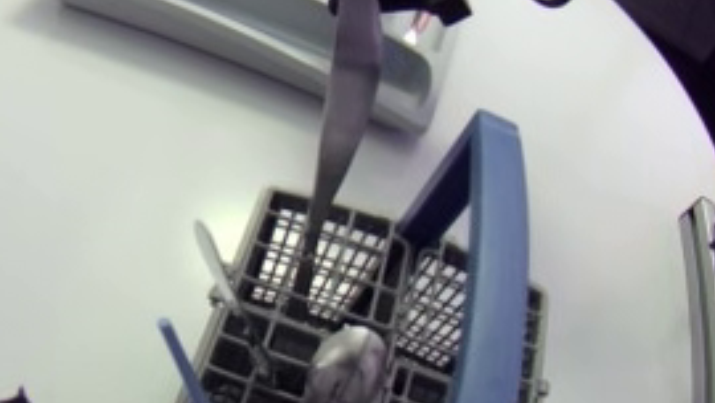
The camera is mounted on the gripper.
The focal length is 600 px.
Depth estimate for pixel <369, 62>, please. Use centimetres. 20.8 cm
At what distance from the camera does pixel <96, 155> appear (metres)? 0.393 m
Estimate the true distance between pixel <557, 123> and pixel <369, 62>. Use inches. 16.2 in
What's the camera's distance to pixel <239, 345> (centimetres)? 22.6 cm
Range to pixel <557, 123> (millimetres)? 569 mm
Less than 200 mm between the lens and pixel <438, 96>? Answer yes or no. No
